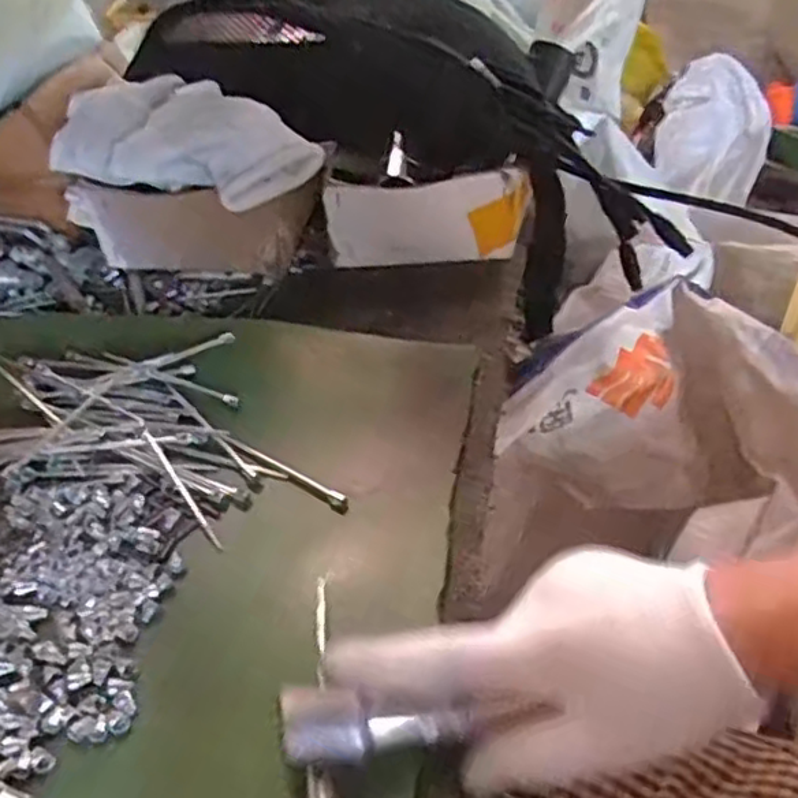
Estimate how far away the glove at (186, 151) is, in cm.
50.1
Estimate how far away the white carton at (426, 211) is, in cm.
51.0
